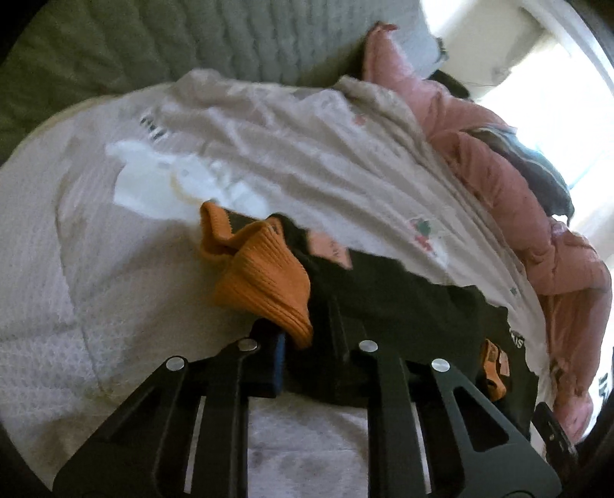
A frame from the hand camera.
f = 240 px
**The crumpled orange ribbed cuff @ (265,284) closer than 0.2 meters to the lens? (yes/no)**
Yes.

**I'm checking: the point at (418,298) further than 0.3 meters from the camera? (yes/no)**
No.

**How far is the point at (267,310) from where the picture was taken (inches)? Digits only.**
3.4

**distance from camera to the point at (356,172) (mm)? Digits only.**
266

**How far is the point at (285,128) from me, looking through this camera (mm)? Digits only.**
240

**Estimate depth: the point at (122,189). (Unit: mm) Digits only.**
98

